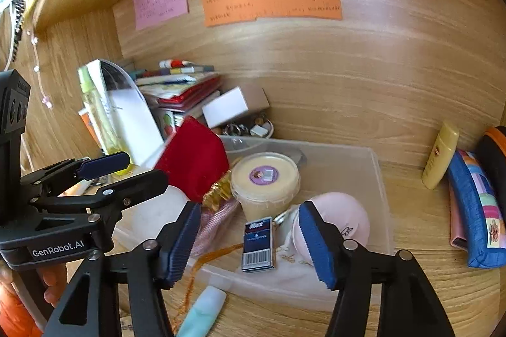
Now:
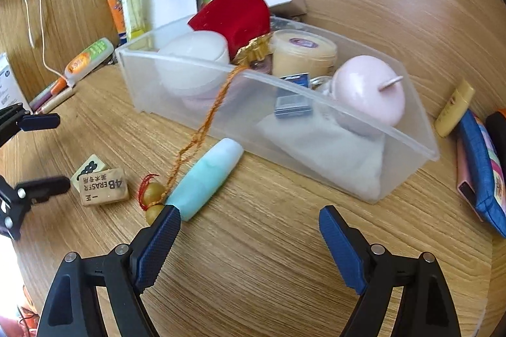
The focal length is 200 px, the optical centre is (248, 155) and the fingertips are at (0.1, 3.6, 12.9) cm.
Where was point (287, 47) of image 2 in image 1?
[246, 194]
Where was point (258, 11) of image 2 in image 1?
[212, 153]
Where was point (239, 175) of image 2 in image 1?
[226, 312]
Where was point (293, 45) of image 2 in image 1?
[253, 186]
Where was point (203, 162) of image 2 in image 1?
[195, 310]
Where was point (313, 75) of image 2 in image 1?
[277, 214]
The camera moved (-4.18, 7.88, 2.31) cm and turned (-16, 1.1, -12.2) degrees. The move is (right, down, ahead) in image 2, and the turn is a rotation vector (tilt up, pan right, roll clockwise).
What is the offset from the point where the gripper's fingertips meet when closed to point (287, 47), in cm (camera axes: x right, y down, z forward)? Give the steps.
In image 1: (246, 194)
Lens distortion: too large to triangulate
Depth ≈ 15.9 cm
Right of the camera ≈ 3.5 cm
Down from the camera ≈ -9.7 cm
Offset = (right, down, depth) − fingertips = (3.5, -9.7, 15.9) − (0.1, 3.6, 12.9) = (3.4, -13.3, 3.0) cm
Between the fingers? no
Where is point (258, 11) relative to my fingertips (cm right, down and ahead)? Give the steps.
In image 1: (212, 153)
Lens distortion: too large to triangulate
Depth ≈ 16.1 cm
Right of the camera ≈ 1.0 cm
Down from the camera ≈ -14.3 cm
Offset = (right, down, depth) − fingertips = (1.0, -14.3, 16.1) − (0.1, 3.6, 12.9) = (0.9, -17.9, 3.2) cm
Between the fingers? no
